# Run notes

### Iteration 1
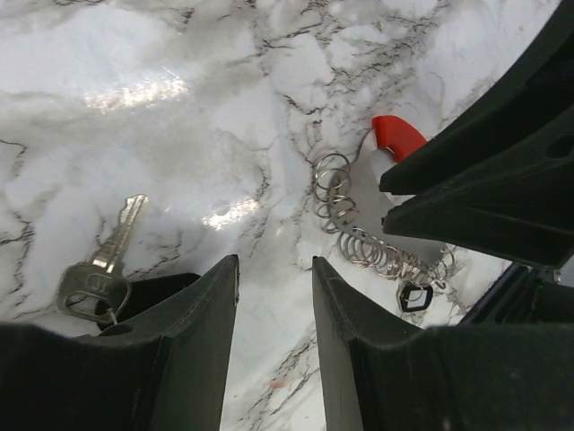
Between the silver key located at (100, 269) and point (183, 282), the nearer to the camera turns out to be the silver key located at (100, 269).
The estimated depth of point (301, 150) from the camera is 0.196 metres.
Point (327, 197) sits 0.213 metres from the camera.
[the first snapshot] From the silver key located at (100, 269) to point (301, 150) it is 0.116 metres.

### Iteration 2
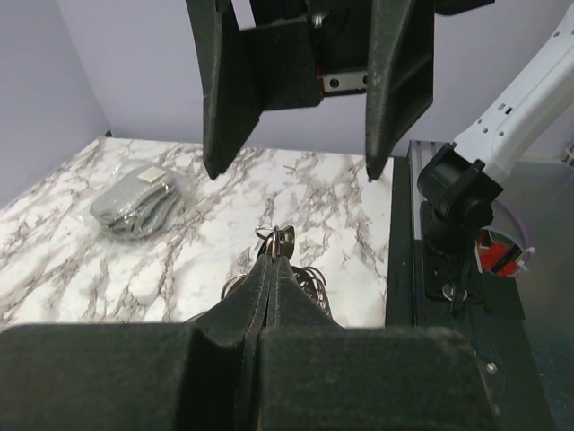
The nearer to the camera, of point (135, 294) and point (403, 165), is point (135, 294).
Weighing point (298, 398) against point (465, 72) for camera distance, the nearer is point (298, 398).
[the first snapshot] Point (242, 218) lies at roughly 0.177 metres from the camera.
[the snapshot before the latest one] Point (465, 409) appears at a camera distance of 0.029 metres.
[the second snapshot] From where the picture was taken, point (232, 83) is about 0.185 metres away.
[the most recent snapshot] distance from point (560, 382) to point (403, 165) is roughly 0.433 metres
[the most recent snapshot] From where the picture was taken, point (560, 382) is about 0.360 metres away.
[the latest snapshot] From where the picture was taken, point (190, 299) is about 0.472 metres away.
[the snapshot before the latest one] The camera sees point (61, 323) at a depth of 0.131 metres.
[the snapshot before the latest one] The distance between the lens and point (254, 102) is 0.174 metres.
